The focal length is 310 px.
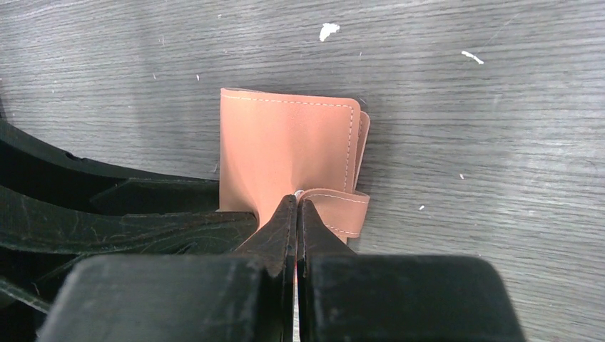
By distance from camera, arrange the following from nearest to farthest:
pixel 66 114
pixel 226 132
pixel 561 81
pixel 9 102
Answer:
pixel 561 81 < pixel 226 132 < pixel 66 114 < pixel 9 102

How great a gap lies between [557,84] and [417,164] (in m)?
0.061

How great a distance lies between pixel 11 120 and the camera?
0.877 ft

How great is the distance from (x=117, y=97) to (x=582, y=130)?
0.258 meters

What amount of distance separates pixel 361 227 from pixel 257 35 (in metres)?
0.114

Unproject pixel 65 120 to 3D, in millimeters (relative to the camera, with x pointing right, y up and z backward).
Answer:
(-187, 40, -240)

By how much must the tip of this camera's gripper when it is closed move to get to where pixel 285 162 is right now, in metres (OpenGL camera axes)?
(-0.007, 0.022, -0.008)

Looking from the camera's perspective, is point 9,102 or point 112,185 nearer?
point 112,185

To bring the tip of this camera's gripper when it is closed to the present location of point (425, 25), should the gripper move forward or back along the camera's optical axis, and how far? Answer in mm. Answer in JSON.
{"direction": "back", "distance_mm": 18}

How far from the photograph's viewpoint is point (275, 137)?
156mm

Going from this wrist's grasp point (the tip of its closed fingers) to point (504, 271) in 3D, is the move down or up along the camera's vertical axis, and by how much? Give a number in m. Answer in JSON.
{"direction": "down", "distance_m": 0.030}

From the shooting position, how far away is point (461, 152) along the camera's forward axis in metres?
0.138

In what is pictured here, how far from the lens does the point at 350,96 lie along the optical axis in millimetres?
151

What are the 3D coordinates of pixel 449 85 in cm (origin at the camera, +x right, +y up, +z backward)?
(6.3, 3.8, -13.4)

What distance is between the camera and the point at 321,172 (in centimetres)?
15.3

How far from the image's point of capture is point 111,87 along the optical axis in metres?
0.212

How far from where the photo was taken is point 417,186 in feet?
0.490

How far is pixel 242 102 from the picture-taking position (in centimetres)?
15.8

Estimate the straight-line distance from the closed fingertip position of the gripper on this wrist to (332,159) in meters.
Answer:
0.029

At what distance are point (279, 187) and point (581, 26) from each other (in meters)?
0.140

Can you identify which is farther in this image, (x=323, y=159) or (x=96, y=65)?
(x=96, y=65)

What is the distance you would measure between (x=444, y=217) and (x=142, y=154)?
0.197 m

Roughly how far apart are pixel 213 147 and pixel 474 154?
0.467 ft

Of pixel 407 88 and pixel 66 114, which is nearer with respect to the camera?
pixel 407 88

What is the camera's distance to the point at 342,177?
151 mm

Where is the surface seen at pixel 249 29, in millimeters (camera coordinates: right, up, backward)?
(-29, 76, -163)

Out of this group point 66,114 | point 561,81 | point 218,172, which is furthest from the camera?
point 66,114
